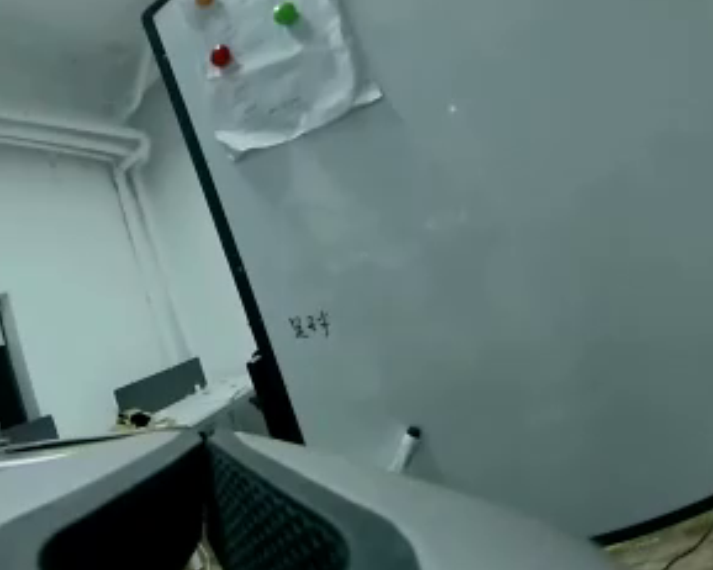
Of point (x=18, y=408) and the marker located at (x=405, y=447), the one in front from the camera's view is the marker located at (x=405, y=447).
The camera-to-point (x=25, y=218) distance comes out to 174 cm.
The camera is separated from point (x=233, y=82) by 42 cm.
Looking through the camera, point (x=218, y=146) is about 44 cm away.
